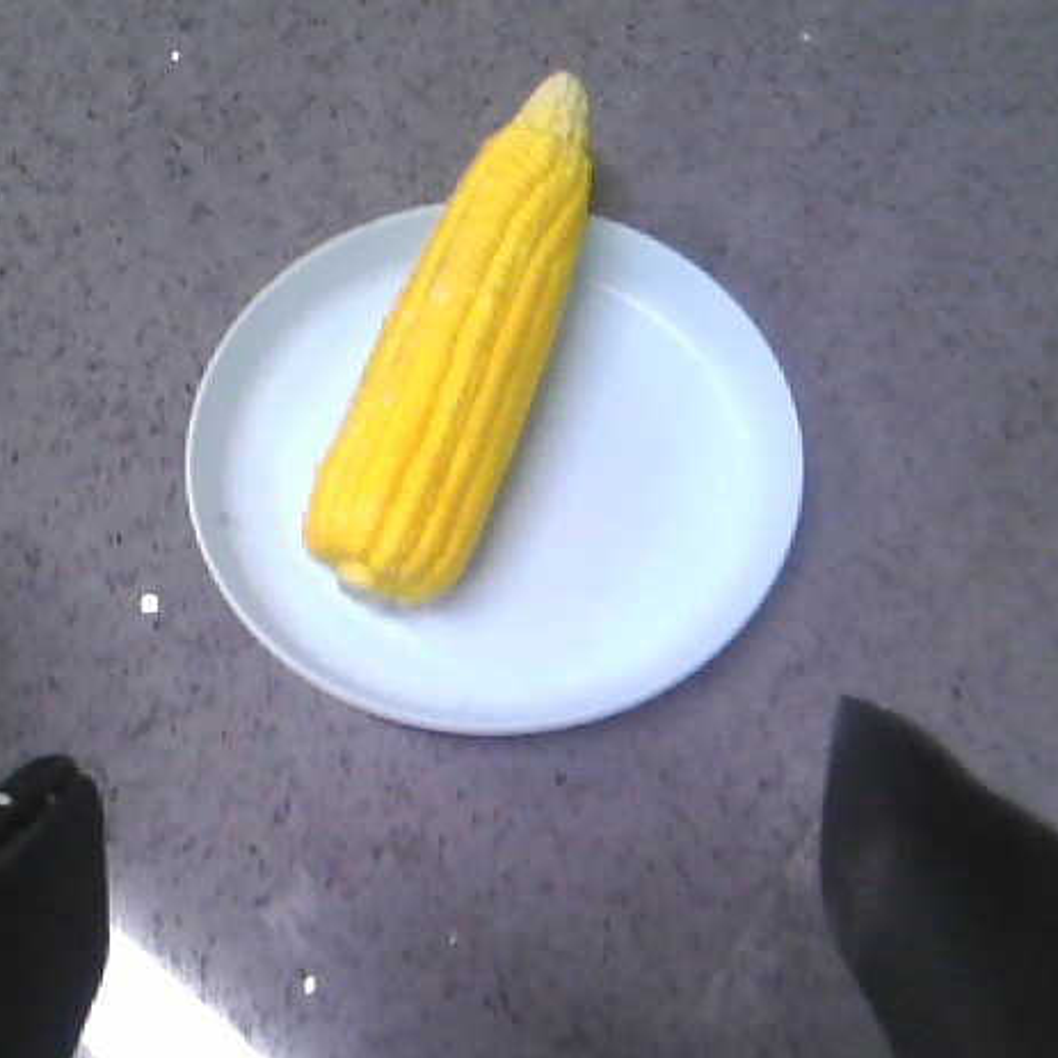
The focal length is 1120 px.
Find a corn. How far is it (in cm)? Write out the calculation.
Location: (407, 478)
Endpoints: (396, 306), (545, 365)
Size in the image = √((545 - 396)² + (365 - 306)²) = 160 px
Actual size ≈ 4.7 cm
Distance = focal length × actual size / size in the image = 1120 × 4.7 / 160 = 32.9 cm
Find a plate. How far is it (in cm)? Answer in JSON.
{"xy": [636, 538], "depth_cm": 34.5}
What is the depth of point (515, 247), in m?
0.33
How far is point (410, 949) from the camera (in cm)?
29.9
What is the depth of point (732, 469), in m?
0.35
